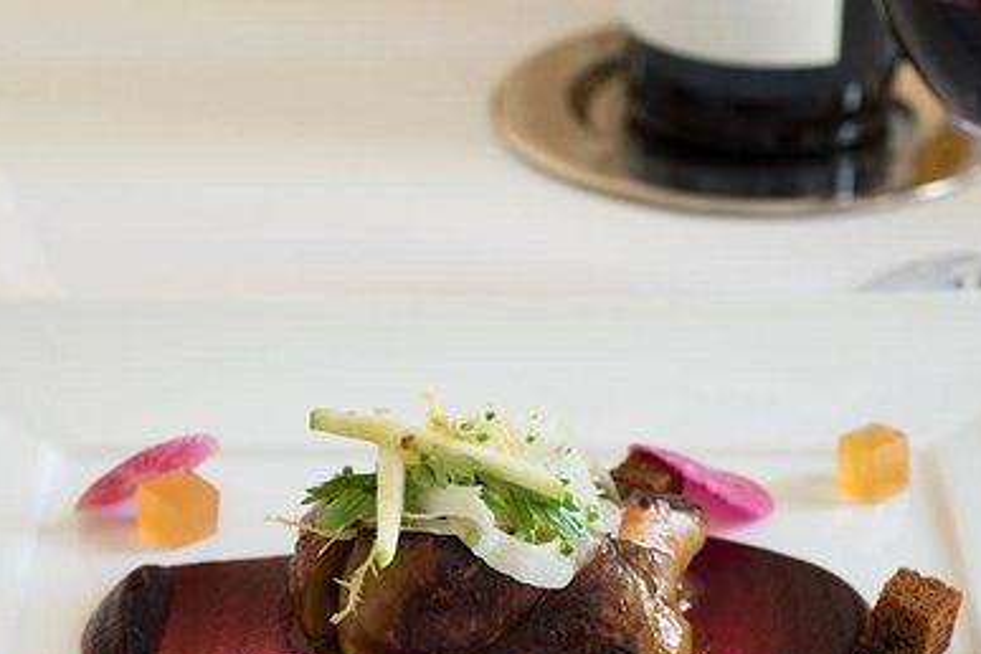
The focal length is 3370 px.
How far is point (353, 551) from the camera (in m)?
0.731
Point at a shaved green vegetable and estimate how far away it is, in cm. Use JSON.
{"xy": [439, 447], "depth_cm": 72.2}
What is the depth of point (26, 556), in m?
0.777
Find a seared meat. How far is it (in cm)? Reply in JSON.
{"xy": [508, 612], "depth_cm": 72.1}
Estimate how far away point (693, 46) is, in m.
1.007
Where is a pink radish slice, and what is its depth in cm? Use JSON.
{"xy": [716, 487], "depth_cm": 78.6}
